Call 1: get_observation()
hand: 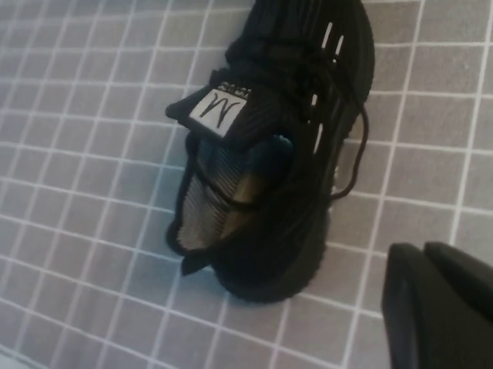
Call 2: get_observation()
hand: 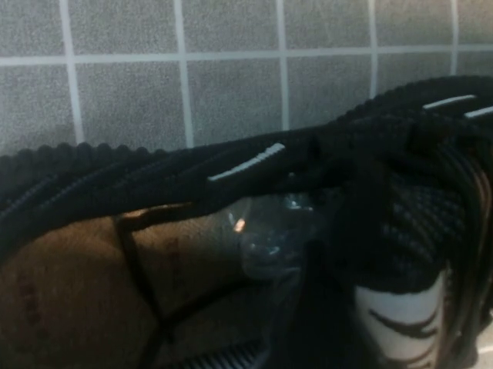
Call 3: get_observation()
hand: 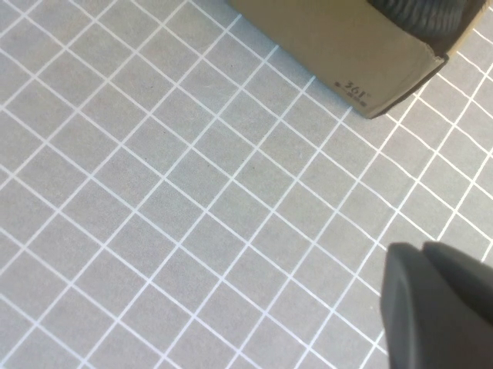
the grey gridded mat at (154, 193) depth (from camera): 0.412 m
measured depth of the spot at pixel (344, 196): 0.447 m
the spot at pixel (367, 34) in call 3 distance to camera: 0.379 m
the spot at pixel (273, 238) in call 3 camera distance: 0.423 m
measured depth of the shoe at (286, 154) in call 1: 0.324 m
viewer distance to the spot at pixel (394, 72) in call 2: 0.195 m
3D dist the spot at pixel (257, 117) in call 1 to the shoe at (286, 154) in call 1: 0.049 m
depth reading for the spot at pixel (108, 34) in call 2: 0.162 m
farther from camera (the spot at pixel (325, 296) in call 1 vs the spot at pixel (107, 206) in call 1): the spot at pixel (107, 206) in call 1
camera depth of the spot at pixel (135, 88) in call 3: 0.431 m
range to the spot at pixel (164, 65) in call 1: 0.450 m
